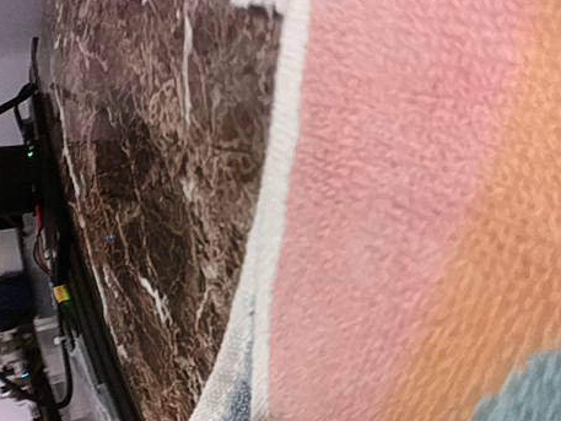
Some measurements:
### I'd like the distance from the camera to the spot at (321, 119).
75 mm

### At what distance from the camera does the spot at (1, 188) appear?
297 mm

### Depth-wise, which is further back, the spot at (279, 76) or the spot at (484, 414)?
The spot at (279, 76)

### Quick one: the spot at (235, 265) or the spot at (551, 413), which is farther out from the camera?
The spot at (235, 265)

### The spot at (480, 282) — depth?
54 mm

